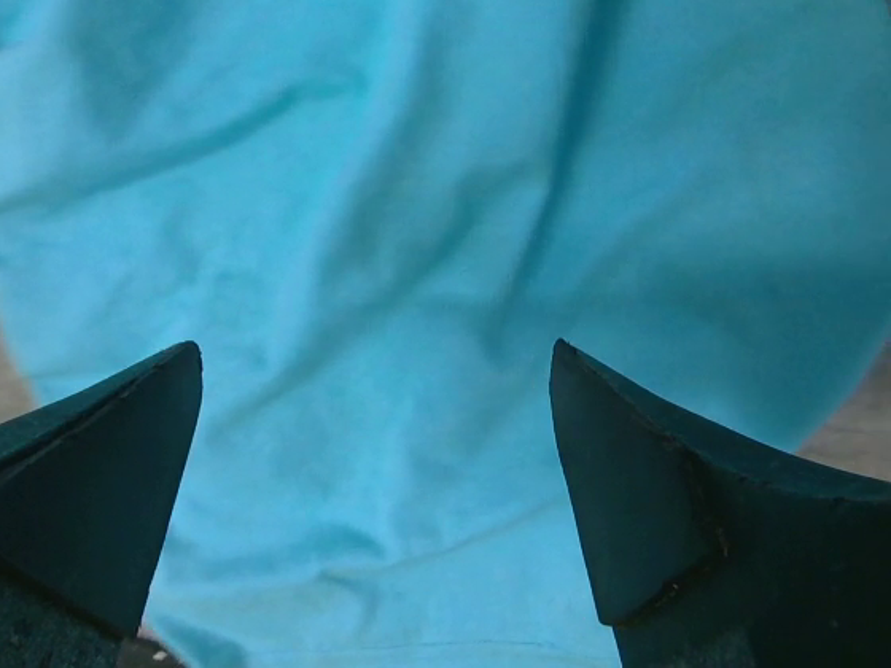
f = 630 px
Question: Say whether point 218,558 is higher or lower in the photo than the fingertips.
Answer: lower

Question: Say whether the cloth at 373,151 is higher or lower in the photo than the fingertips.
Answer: higher

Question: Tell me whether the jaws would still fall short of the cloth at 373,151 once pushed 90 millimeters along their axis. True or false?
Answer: false

